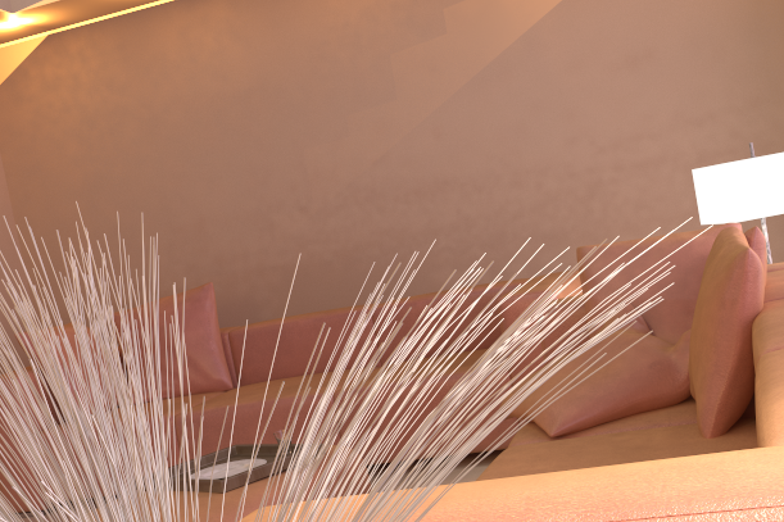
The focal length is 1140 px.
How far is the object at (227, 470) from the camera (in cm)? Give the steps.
Endpoints: (198, 478), (265, 459)
True span ≈ 21.6 cm
Span in the image = sqrt((265 - 198)^2 + (478 - 459)^2) = 70 px
Depth = focal length * true span / span in the image = 1140 * 21.6 / 70 = 351.8 cm
